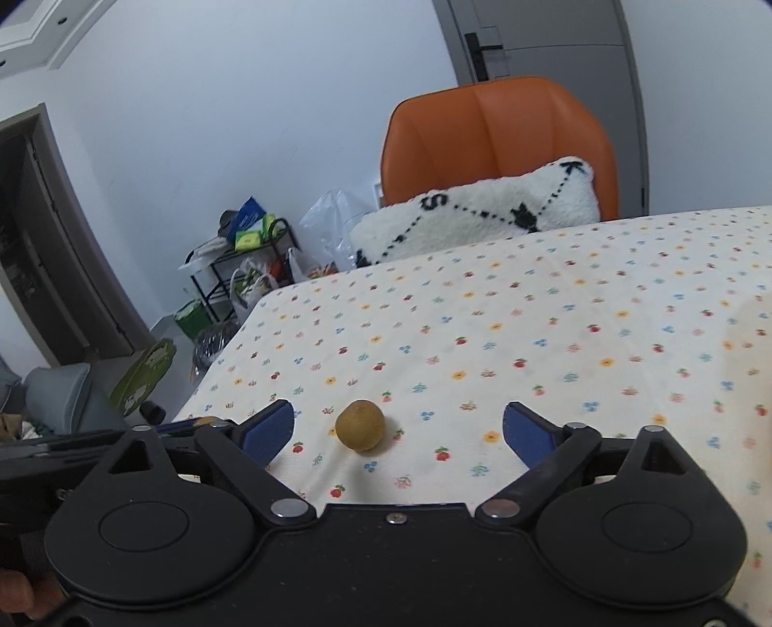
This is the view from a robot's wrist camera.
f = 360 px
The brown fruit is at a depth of 7.0 inches.
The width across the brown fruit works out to 1.1 inches.
